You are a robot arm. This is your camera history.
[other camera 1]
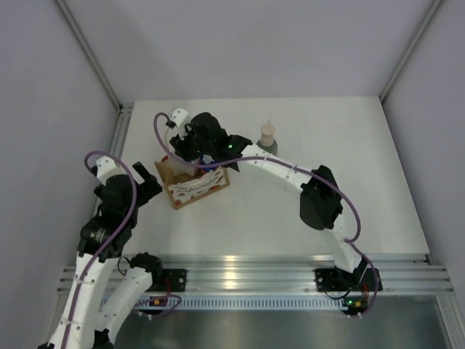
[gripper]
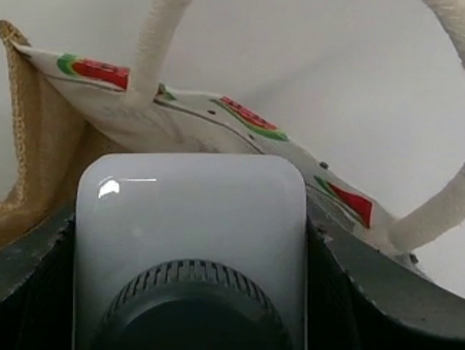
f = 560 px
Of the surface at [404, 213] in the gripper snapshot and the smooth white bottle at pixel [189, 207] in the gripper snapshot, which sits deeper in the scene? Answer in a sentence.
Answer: Between the surface at [404, 213] in the gripper snapshot and the smooth white bottle at pixel [189, 207] in the gripper snapshot, the more distant from the lens is the surface at [404, 213] in the gripper snapshot.
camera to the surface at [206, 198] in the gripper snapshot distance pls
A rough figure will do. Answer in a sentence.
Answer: The z-distance from the camera to the surface at [206, 198] in the gripper snapshot is 104 mm.
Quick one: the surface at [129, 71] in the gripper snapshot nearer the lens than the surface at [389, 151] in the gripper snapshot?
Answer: yes
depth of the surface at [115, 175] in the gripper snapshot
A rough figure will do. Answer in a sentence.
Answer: In camera coordinates, the surface at [115, 175] in the gripper snapshot has a depth of 104 mm.
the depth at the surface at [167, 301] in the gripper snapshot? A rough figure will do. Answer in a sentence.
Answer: From where the picture was taken, the surface at [167, 301] in the gripper snapshot is about 85 mm away.
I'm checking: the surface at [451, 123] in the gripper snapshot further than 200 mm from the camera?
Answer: yes
